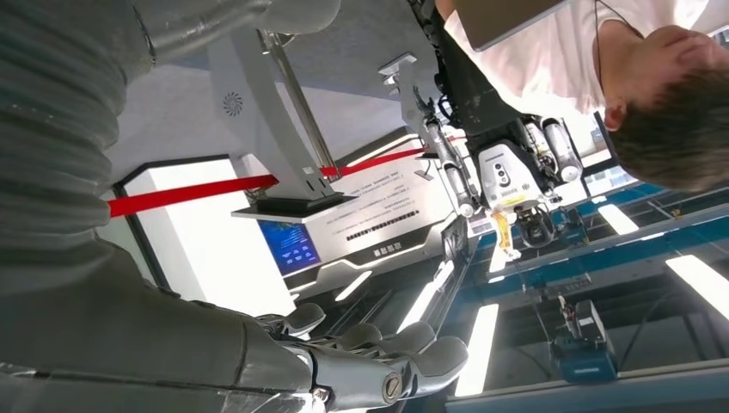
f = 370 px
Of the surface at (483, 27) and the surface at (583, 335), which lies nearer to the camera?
The surface at (483, 27)
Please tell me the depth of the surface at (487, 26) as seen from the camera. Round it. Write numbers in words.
Twenty-four centimetres
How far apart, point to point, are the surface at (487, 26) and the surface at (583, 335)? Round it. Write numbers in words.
One hundred seventy-nine centimetres
